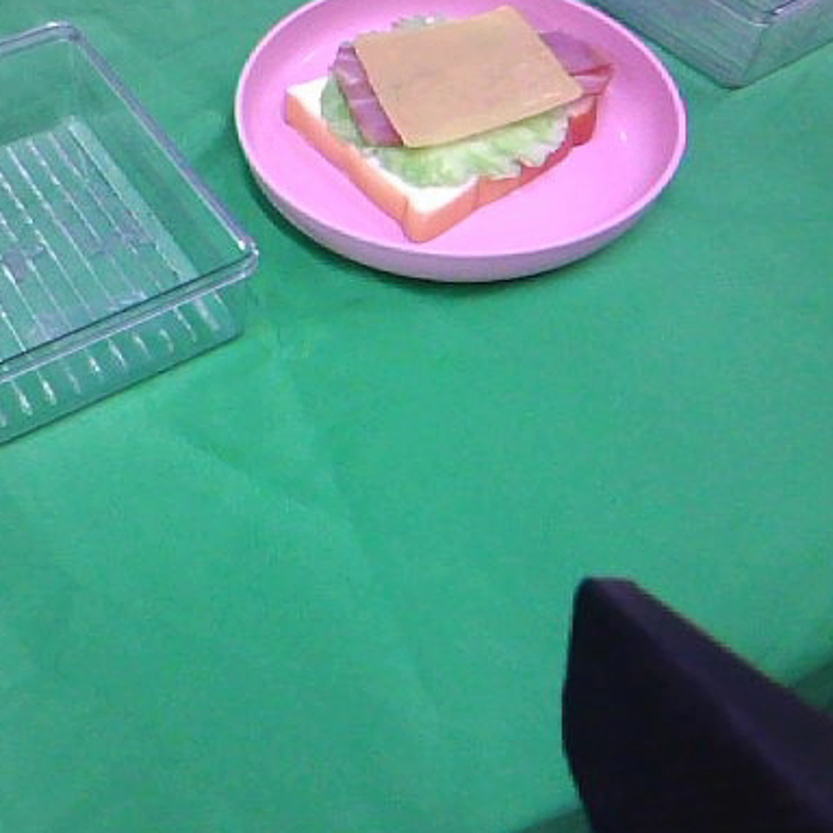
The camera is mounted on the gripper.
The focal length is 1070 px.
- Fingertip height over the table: 9.4 in
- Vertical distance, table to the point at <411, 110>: 1.3 in
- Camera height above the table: 13.9 in
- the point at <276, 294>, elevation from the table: 0.0 in
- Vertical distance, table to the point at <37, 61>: 1.4 in
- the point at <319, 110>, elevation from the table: 1.0 in
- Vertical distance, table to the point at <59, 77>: 1.0 in
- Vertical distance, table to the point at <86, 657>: 0.0 in
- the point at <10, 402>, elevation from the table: 0.9 in
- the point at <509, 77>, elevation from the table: 1.4 in
